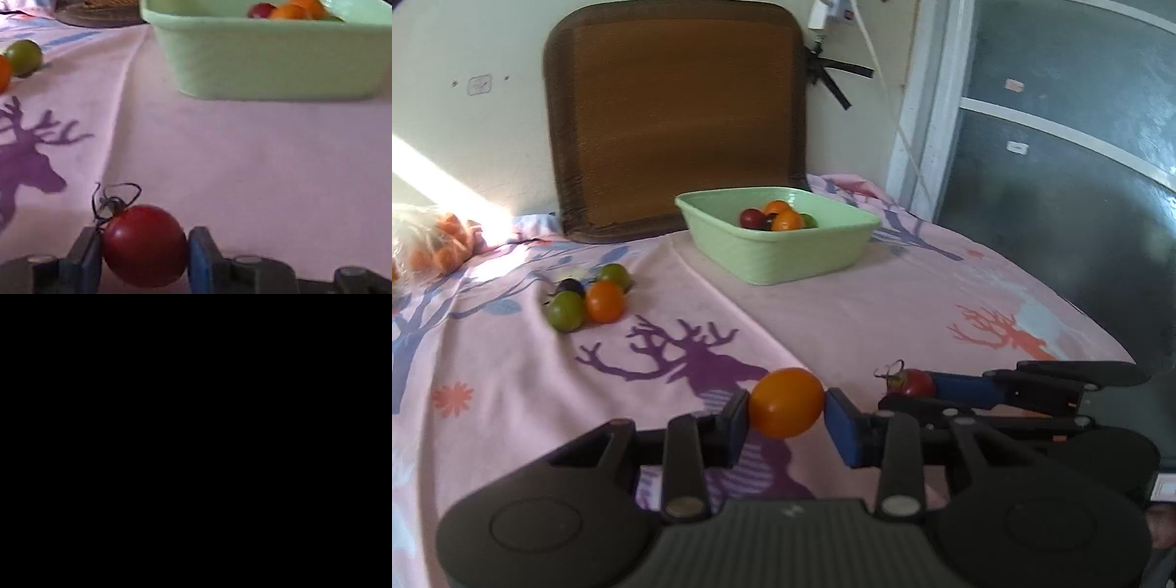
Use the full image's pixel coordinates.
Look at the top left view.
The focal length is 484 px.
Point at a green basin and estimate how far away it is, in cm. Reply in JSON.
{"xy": [275, 59], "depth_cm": 26.8}
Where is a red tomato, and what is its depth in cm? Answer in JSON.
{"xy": [145, 246], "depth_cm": 12.4}
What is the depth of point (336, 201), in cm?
20.1
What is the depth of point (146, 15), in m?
0.271
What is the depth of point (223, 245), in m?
0.182
